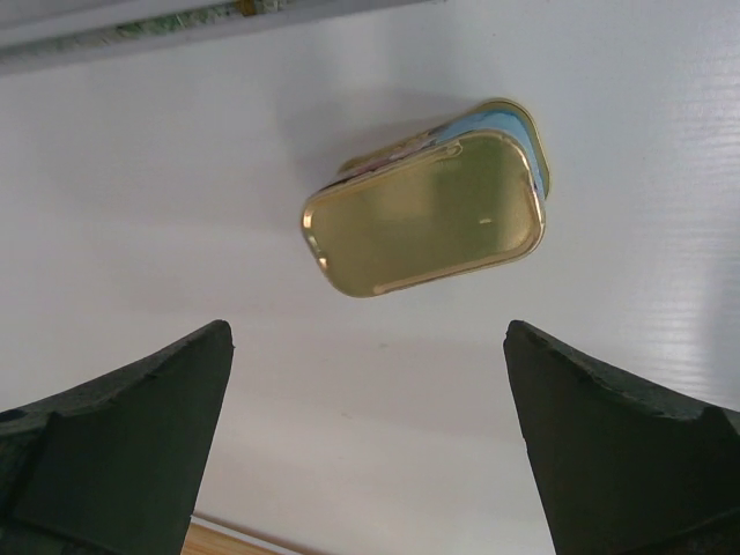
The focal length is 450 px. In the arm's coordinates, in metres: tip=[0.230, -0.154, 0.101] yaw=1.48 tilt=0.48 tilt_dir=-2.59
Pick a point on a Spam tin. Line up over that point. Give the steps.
Spam tin: at (445, 202)
Spot straight below the gripper: (400, 266)
Gap right in the picture ≈ 0.016 m
Gap up in the picture ≈ 0.030 m
Picture right, in the arm's axes = (cos(yaw), sin(yaw)) = (cos(1.48), sin(1.48)) = (0.091, 0.996)
Picture up, in the arm's axes = (-sin(yaw), cos(yaw)) = (-0.996, 0.091)
Move = gap right * picture right + gap up * picture up = 0.016 * (0.091, 0.996) + 0.030 * (-0.996, 0.091) = (-0.028, 0.019) m
New position = tip + move = (0.230, -0.154) + (-0.028, 0.019) = (0.202, -0.135) m
Distance to move = sqrt((-0.028)^2 + 0.019^2) = 0.034 m
Already lined up (within 0.02 m)? 0.034 >= 0.02, so no
